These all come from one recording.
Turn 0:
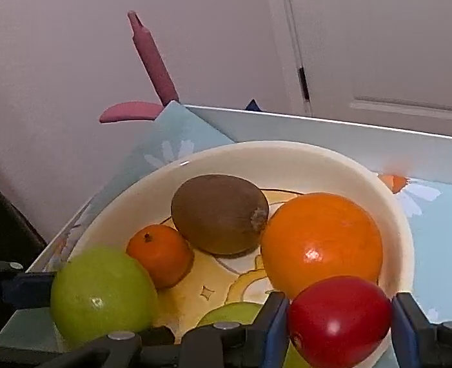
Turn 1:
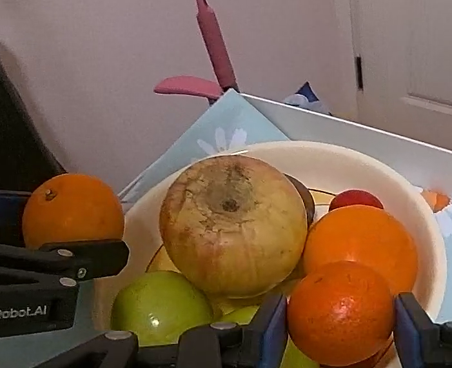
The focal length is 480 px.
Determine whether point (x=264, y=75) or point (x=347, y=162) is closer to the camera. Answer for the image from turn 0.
Point (x=347, y=162)

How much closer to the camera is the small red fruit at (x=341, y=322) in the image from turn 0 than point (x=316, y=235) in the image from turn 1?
11.6 cm

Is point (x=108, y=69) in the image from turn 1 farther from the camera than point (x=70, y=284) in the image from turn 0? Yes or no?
Yes

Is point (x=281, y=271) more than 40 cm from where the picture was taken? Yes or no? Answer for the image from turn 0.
No

